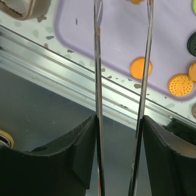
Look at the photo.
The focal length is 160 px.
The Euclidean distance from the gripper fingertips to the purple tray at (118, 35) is 19 centimeters.
